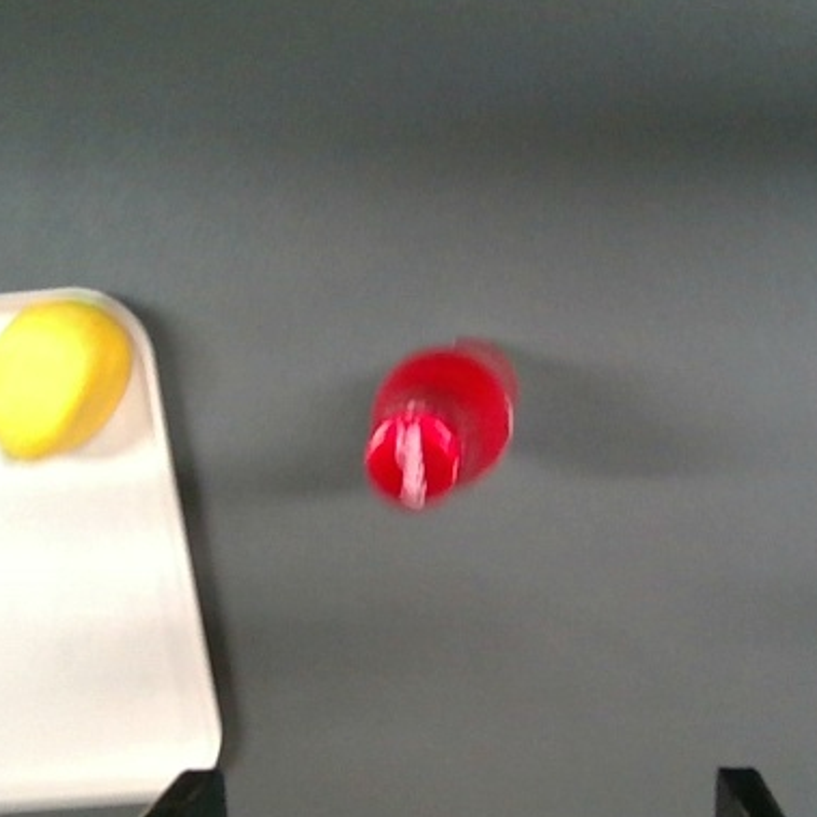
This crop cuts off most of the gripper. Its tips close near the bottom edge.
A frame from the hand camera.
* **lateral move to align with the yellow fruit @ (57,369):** 184 mm left
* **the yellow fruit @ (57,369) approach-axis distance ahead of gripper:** 203 mm
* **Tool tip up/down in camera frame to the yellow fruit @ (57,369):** up
